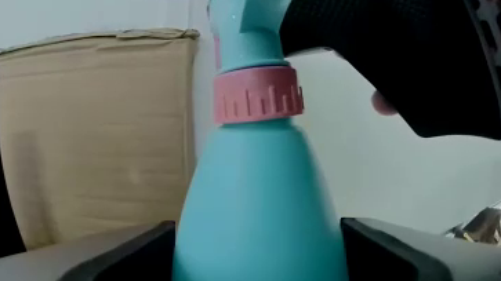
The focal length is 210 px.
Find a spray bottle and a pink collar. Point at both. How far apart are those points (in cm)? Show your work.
Spray bottle: at (260, 211), depth ≈ 5.6 cm
Pink collar: at (260, 95), depth ≈ 6.3 cm
Offset across the image ≈ 3.3 cm
Depth offset = 6.3 - 5.6 = 0.7 cm
Straight-line distance = sqrt(offset across the image^2 + depth offset^2) = sqrt(3.3^2 + 0.7^2) = 3.4 cm
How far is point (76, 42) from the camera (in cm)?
14.8
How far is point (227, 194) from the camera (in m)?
0.059
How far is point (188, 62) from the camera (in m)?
0.170
